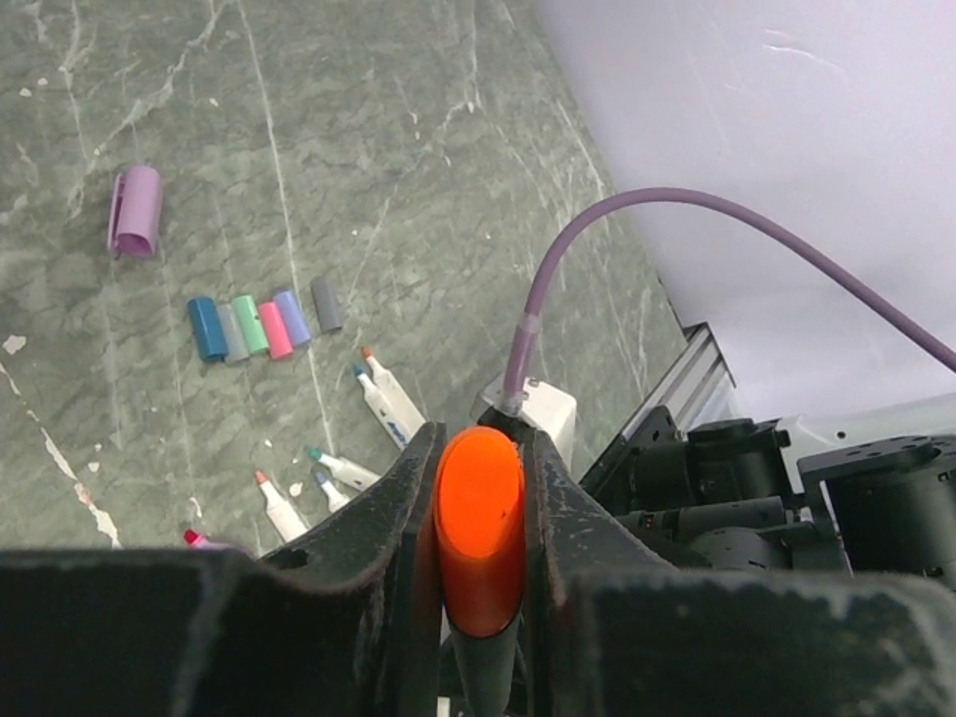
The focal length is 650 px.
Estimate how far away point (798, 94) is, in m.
0.652
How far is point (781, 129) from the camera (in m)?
0.672
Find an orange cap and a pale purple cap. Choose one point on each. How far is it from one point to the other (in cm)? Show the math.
Orange cap: pixel (480, 523), depth ≈ 10.2 cm
Pale purple cap: pixel (136, 209), depth ≈ 29.9 cm
Offset in the image plane ≈ 19.8 cm
Depth offset = 29.9 − 10.2 = 19.7 cm
Distance = √(offset in the image plane² + depth offset²) = √(19.8² + 19.7²) = 27.9 cm
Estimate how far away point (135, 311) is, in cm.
30.7
